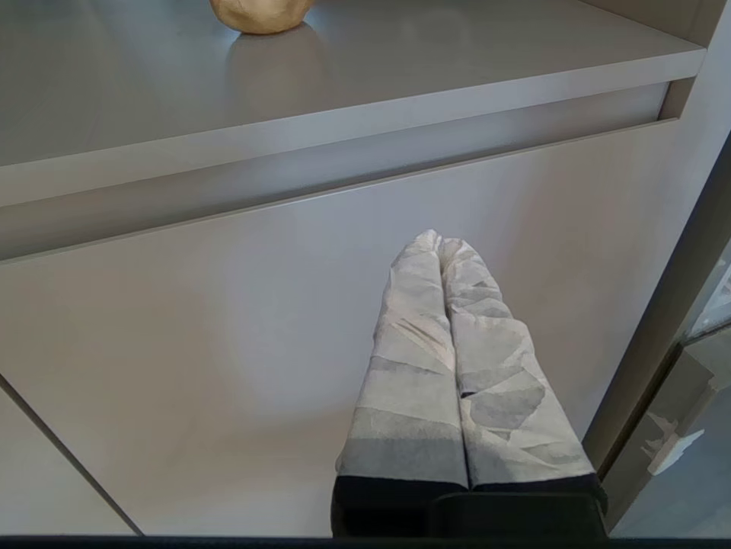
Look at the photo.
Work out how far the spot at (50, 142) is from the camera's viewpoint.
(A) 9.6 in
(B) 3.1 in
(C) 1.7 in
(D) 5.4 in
A
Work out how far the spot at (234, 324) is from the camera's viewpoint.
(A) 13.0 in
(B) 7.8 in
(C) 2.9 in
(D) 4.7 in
A
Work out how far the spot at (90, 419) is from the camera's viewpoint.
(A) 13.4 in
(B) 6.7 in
A
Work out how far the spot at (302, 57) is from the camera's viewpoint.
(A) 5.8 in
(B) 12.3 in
B
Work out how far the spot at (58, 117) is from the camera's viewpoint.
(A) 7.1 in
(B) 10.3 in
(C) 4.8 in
B
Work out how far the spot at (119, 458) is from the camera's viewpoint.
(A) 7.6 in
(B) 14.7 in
B
